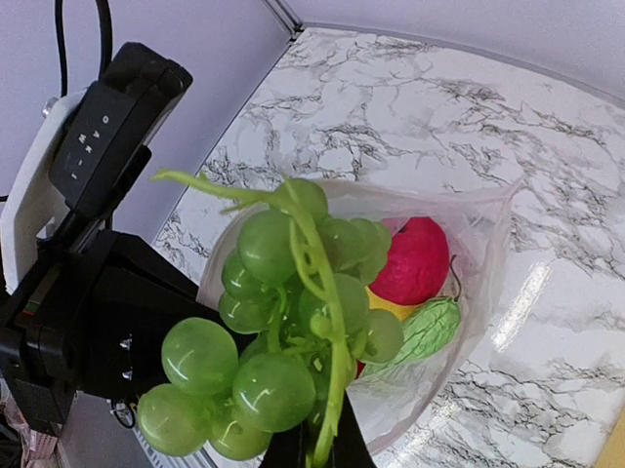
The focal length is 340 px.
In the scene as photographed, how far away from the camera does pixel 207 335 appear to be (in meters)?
0.086

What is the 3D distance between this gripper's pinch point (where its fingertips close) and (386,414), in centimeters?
27.1

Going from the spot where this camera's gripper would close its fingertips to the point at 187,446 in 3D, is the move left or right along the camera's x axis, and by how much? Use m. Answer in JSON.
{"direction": "left", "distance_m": 0.035}

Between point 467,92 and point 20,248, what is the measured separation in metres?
0.477

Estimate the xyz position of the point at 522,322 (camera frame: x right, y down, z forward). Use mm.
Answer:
(218, 91, 280)

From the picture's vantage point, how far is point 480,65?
38.9 centimetres

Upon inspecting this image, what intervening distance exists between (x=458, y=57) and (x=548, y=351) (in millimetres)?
404

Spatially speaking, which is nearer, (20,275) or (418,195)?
(20,275)

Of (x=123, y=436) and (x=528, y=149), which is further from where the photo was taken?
(x=123, y=436)

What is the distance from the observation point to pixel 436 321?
0.749 ft

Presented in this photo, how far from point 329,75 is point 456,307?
1.454 ft

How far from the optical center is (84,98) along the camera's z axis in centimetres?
7.4

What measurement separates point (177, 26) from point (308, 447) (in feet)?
2.177

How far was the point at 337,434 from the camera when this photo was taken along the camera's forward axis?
0.068 metres

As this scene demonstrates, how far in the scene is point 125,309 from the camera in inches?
4.24

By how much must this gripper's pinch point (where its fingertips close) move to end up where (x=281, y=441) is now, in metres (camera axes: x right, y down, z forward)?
(-0.006, -0.005, -0.028)

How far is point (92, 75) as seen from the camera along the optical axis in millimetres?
457

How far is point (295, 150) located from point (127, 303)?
16.98 inches

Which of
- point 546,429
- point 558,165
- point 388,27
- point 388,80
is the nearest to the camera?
point 546,429

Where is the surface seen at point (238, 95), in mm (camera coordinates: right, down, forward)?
(-139, -290, 666)

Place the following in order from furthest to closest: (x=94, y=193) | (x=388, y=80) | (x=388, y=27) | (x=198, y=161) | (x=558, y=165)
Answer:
1. (x=198, y=161)
2. (x=388, y=27)
3. (x=388, y=80)
4. (x=558, y=165)
5. (x=94, y=193)

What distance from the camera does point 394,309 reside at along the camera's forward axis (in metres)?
0.249

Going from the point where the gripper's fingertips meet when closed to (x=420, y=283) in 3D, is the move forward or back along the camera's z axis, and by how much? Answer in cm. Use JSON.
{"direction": "forward", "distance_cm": 14.3}

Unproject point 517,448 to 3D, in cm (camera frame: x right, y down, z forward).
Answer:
(20.9, 21.3, 23.7)

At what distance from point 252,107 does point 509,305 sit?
53.7cm

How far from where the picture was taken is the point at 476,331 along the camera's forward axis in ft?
0.986

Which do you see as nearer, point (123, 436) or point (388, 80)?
point (388, 80)
